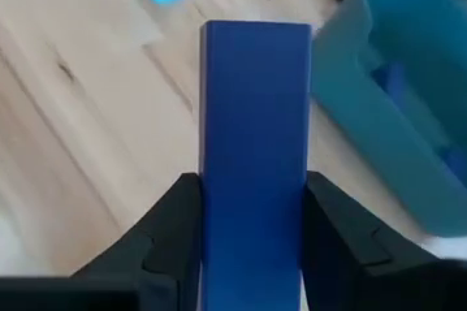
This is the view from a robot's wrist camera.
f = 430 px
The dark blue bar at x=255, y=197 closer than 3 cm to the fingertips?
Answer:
Yes.
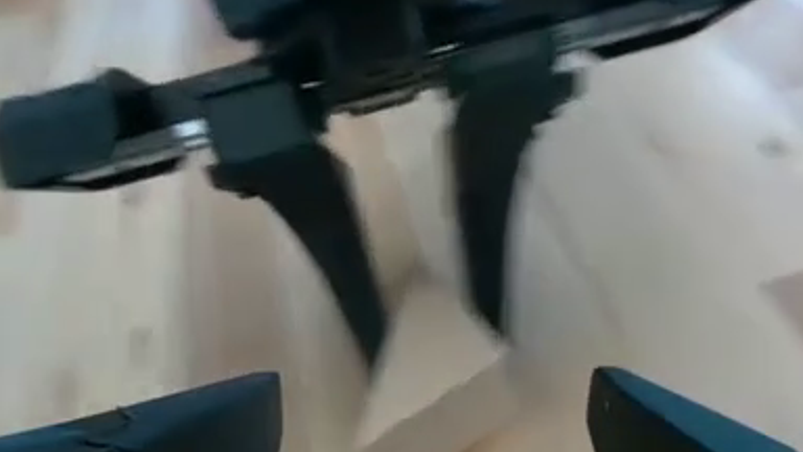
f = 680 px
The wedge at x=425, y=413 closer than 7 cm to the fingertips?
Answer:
Yes.
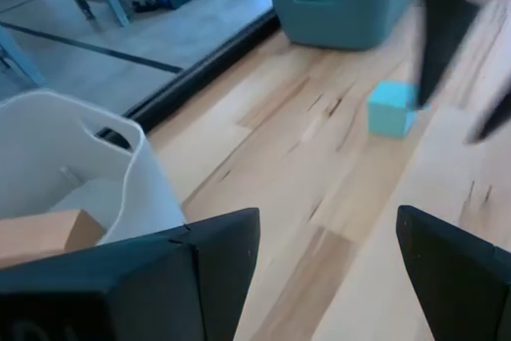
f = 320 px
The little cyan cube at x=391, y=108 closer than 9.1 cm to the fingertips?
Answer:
No.
